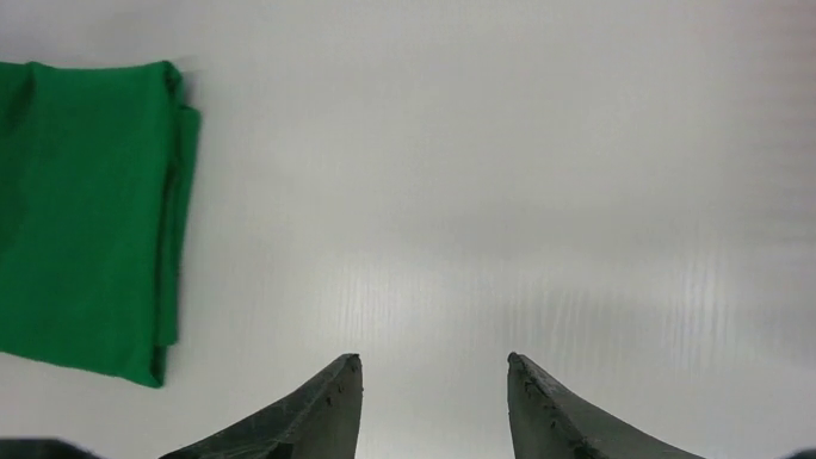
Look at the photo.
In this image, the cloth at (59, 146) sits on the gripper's left.
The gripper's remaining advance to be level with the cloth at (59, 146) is 9.6 inches.
